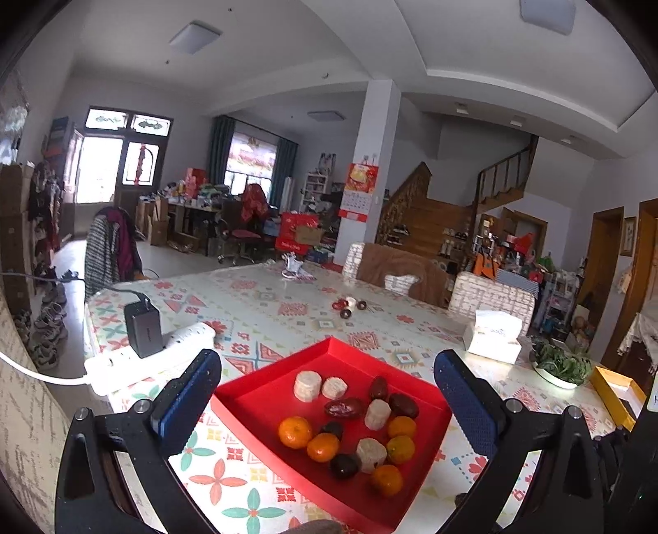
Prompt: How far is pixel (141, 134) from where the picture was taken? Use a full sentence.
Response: Relative to the camera, pixel (141, 134) sits at a depth of 335.9 cm.

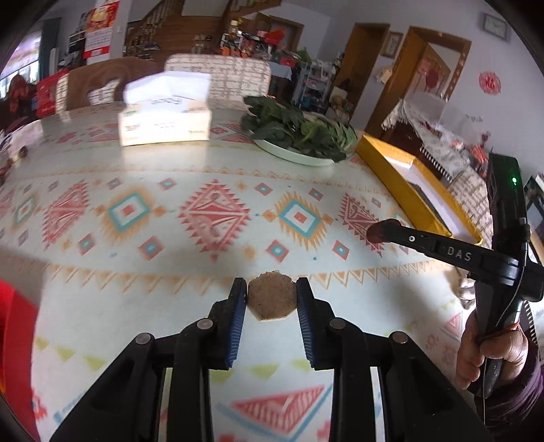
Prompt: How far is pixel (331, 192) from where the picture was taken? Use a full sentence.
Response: Relative to the camera, pixel (331, 192) sits at a depth of 28.3 cm.

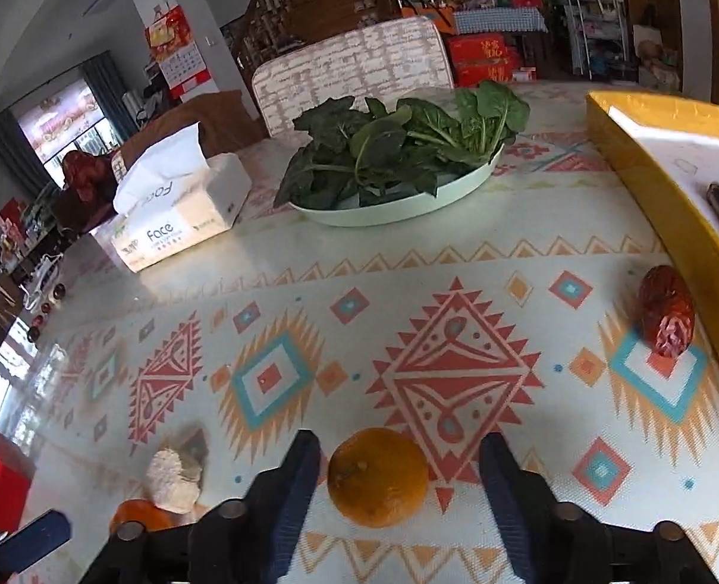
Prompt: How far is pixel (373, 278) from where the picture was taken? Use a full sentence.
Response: Relative to the camera, pixel (373, 278) sits at a depth of 20.6 cm.

